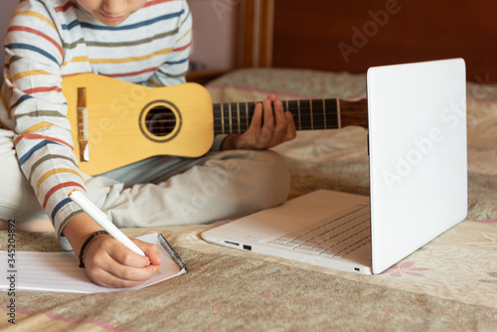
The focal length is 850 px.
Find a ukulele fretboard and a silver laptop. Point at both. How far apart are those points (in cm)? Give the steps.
Ukulele fretboard: pixel (296, 107), depth: about 161.8 cm
Silver laptop: pixel (395, 180), depth: about 121.6 cm
Difference in the image plane: about 17.7 cm
Depth difference = 161.8 - 121.6 = 40.2 cm
Straight-line distance = sqrt(difference in the image plane^2 + depth difference^2) = sqrt(17.7^2 + 40.2^2) = 43.9 cm
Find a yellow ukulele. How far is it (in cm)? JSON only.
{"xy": [170, 118], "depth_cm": 161.3}
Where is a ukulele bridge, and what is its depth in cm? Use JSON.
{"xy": [82, 125], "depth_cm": 151.9}
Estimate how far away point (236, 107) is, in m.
1.63
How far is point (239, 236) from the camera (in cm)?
134.5
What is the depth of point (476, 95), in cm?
214.2
